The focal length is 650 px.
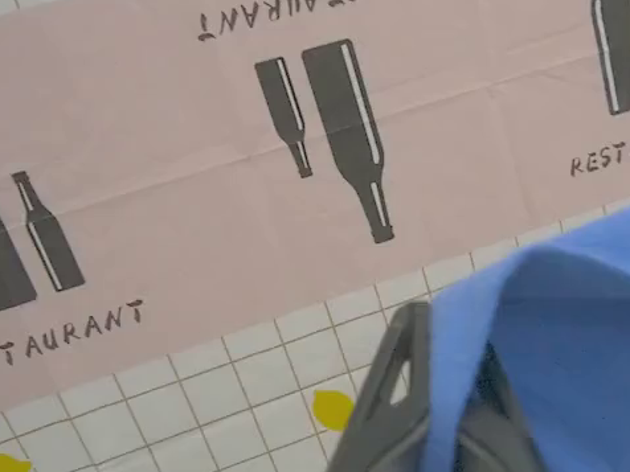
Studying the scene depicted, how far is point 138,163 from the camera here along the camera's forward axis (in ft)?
1.914

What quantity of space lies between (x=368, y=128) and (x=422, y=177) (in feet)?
0.225

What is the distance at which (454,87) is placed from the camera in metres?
0.606

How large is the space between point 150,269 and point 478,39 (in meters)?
0.363

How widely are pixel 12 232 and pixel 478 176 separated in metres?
0.412

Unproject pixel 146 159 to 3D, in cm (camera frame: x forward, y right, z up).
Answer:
(58.4, -14.1, 6.5)

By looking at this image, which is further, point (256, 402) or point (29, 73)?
point (256, 402)

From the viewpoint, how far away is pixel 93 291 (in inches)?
23.41

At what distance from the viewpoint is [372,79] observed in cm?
59.6

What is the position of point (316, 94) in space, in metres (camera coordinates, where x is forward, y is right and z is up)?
(0.592, 0.003, 0.125)

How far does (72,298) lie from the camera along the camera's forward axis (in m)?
0.593

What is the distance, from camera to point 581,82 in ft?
2.027

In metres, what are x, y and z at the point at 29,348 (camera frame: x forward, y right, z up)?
(0.596, -0.244, -0.098)

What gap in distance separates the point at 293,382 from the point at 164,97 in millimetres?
282

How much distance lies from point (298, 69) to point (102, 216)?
0.210 metres

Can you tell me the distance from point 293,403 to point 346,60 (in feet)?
1.069

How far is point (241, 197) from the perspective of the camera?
0.598 m

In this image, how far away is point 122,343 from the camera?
0.605 meters

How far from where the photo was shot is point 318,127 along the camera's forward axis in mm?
596
